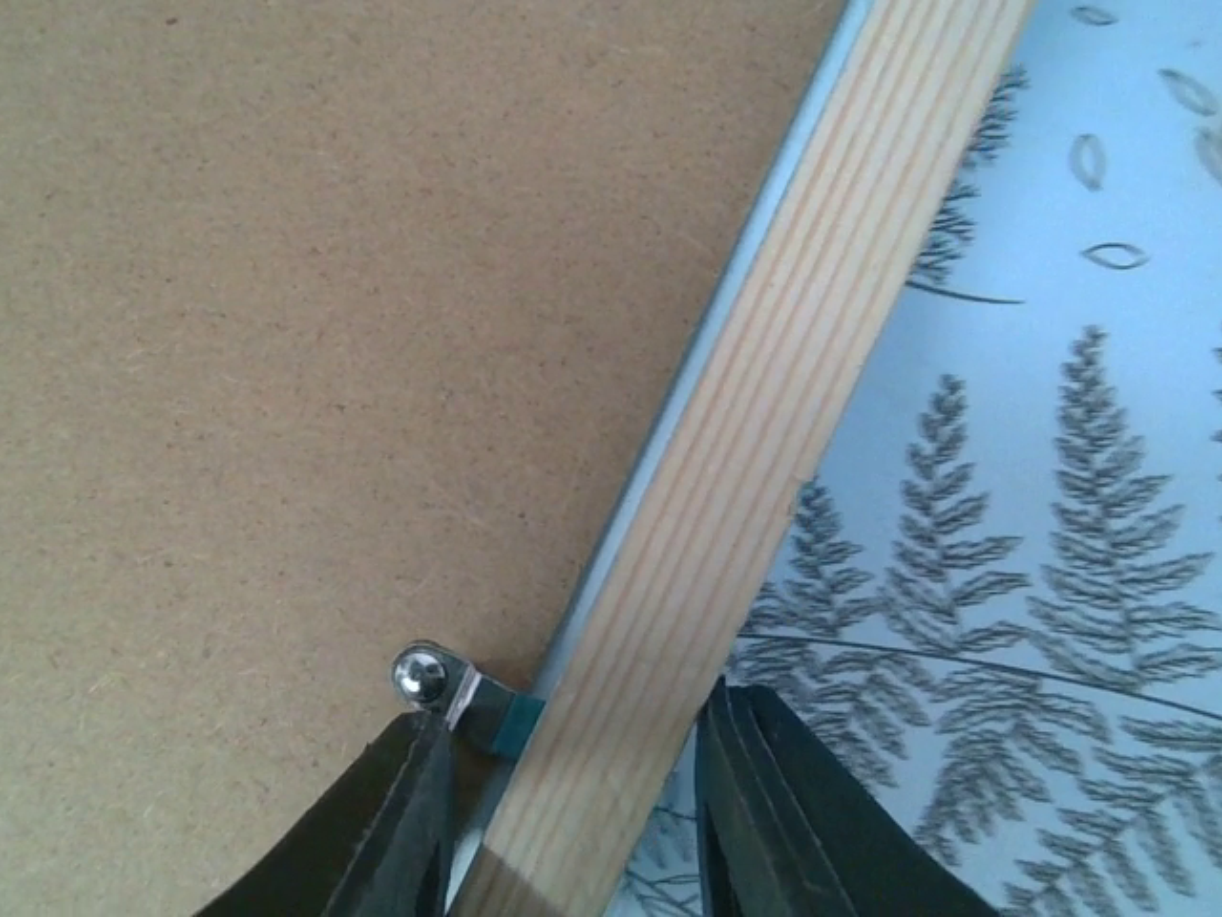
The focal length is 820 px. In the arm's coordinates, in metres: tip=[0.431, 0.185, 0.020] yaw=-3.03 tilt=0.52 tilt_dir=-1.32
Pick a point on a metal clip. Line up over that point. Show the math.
Metal clip: at (493, 715)
Going straight down, the gripper lands at: (566, 757)
Gap right in the image ≈ -0.008 m
Gap up in the image ≈ 0.005 m
Image right, in the arm's axes = (cos(yaw), sin(yaw)) = (cos(-3.03), sin(-3.03)) = (-0.994, -0.111)
Image up, in the arm's axes = (-sin(yaw), cos(yaw)) = (0.111, -0.994)
Move = gap right · image right + gap up · image up = -0.008 · (-0.994, -0.111) + 0.005 · (0.111, -0.994) = (0.009, -0.004) m
Goal = tip + move = (0.431, 0.185) + (0.009, -0.004) = (0.440, 0.181) m
Length of the move = √(0.009² + (-0.004)²) = 0.010 m
Lined up before the move (within 0.02 m)? 0.010 < 0.02, so yes
